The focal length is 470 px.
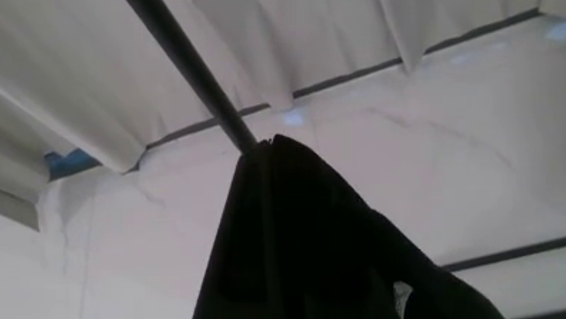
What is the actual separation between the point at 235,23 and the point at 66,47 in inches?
17.59

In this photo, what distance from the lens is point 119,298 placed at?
50.82 inches

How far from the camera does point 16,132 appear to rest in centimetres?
142.3

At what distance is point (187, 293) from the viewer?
1219mm

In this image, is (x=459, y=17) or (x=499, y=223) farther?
(x=459, y=17)

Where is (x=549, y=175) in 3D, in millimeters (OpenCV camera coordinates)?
(600, 37, 1111)

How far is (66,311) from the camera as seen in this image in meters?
1.321

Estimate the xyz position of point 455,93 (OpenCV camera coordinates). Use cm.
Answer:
(45.1, -17.3, 128.0)

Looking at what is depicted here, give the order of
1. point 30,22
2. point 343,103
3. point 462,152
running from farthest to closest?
point 343,103 > point 462,152 > point 30,22

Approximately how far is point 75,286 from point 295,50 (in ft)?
3.182

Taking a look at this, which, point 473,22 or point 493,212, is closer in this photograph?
point 493,212

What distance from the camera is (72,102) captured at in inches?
50.03

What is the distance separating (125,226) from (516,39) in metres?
1.236

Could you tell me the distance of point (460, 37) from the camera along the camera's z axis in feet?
4.414

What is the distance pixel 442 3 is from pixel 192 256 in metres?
0.958

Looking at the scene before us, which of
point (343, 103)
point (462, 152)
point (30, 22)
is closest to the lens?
point (30, 22)

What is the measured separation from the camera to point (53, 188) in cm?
158.2

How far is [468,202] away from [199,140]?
2.615 feet

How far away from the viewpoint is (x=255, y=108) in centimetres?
144.8

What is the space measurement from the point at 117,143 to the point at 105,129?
66 mm

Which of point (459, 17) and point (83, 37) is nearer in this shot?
point (83, 37)

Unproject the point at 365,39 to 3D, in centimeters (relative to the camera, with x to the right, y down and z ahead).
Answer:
(22.5, -33.4, 132.9)

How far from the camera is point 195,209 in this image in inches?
53.52
